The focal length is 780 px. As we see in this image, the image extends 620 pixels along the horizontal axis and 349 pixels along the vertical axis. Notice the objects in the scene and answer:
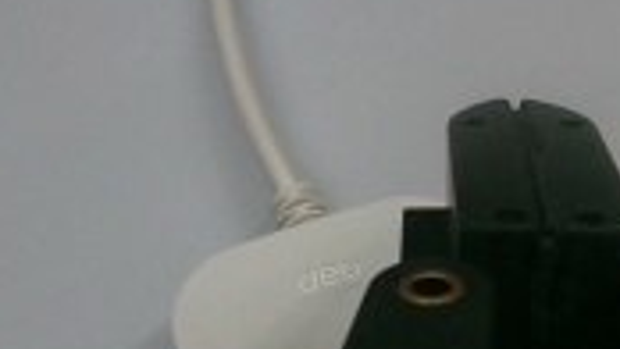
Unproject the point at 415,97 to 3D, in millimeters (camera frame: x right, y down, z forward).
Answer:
(33, -23, 236)

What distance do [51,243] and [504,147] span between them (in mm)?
149

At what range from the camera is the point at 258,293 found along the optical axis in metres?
0.16

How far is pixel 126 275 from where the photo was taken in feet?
0.68

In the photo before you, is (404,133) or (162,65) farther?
(162,65)

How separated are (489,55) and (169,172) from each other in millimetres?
104

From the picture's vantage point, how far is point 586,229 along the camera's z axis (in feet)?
0.26

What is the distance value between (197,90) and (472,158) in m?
0.16

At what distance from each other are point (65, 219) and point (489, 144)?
149 mm

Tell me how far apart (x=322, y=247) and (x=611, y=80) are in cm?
12.1

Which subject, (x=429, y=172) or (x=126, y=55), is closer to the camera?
(x=429, y=172)

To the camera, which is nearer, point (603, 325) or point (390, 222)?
point (603, 325)

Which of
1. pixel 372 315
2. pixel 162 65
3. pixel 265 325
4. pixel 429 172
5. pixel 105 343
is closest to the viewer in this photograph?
pixel 372 315

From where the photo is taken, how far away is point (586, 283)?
80 mm

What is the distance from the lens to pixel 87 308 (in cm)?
20.2

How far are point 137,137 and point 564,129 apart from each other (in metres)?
0.16

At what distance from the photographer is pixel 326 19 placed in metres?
0.26

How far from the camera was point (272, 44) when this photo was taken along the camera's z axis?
0.836 feet

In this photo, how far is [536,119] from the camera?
0.360 feet

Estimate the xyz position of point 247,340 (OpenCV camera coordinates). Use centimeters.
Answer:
(-1.2, 3.3, 15.8)

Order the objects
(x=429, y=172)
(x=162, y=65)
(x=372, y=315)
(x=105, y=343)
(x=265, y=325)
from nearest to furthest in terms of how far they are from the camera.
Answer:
(x=372, y=315)
(x=265, y=325)
(x=105, y=343)
(x=429, y=172)
(x=162, y=65)

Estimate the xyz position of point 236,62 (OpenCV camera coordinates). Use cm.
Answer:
(-1.9, -3.1, 22.7)

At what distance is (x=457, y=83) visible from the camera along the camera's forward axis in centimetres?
23.8
